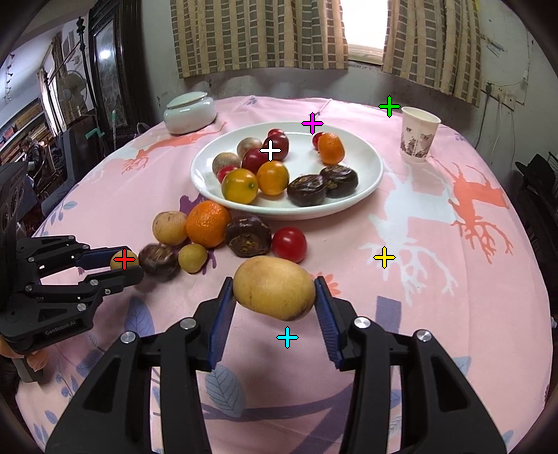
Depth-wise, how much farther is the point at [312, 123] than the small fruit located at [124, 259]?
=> 19.9 cm.
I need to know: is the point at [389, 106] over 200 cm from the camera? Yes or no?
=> No.
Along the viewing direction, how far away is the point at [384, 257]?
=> 18.5 cm.
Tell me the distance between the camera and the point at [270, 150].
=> 29.2 cm.
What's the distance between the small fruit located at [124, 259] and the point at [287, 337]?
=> 15.2 cm.
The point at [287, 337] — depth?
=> 14.6 cm.
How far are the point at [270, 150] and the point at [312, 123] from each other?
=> 12.3 cm.
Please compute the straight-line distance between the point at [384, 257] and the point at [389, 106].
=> 95.5 cm.
